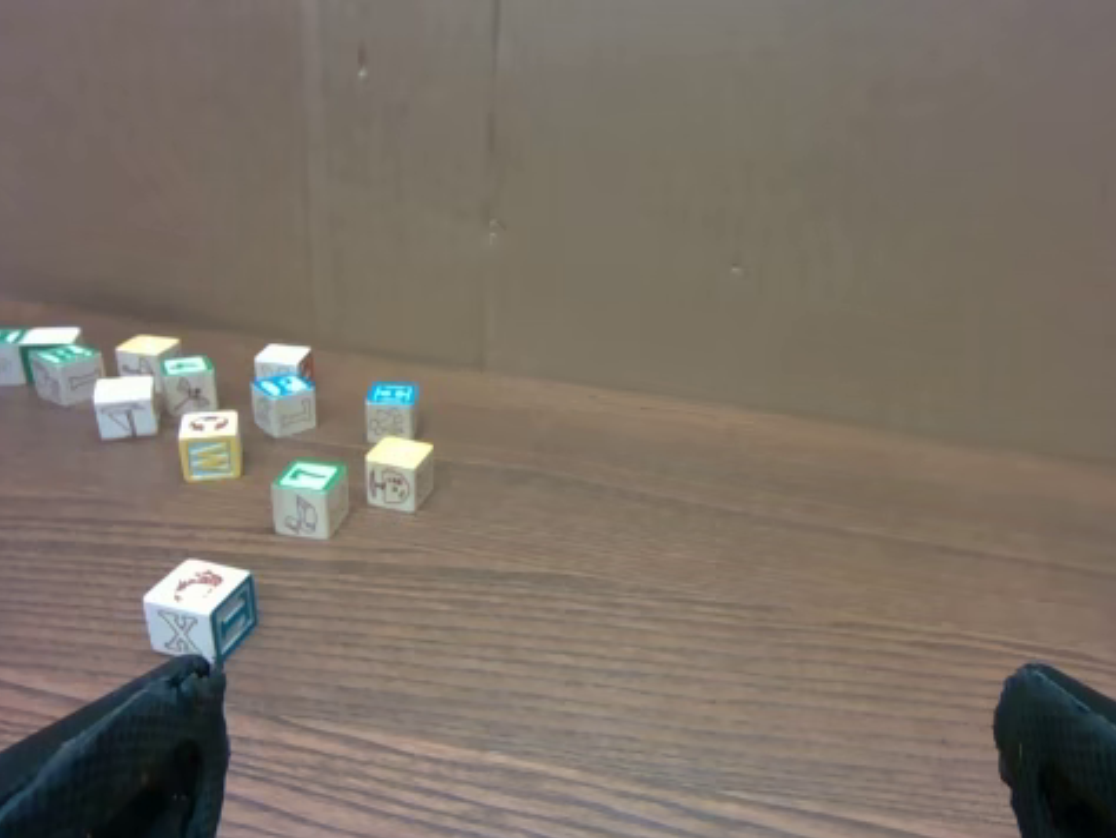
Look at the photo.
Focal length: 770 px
1. Panning a tight window horizontally from the cream cube near <396, 467> toward the white cube near <125, 391>: is that a pan to the right or left?
Left.
2. A vertical line starts at the photo's centre and slides sideways. To cross the white cube near <125, 391> before reaching a side edge, which way should it slide, left or right?
Left.
